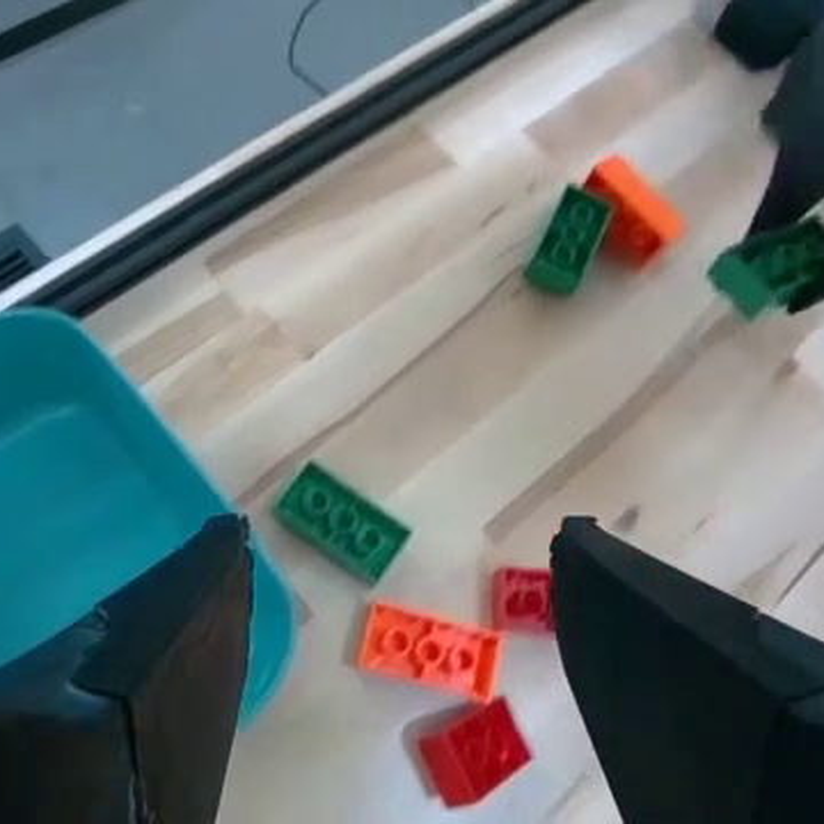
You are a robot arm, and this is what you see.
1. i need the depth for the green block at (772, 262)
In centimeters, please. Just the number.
34.2
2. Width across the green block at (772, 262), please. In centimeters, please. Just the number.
3.1
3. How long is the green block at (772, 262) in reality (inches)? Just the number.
2.1
